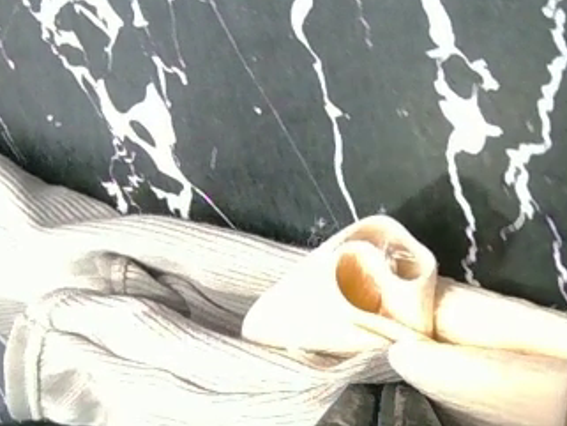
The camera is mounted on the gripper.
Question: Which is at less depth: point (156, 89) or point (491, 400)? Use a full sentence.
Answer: Comparing point (156, 89) with point (491, 400), the nearer to the camera is point (491, 400).

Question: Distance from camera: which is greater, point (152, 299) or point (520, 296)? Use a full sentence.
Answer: In this photo, of point (152, 299) and point (520, 296), the more distant one is point (152, 299).

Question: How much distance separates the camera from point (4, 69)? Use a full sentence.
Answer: The distance between the lens and point (4, 69) is 23 cm.

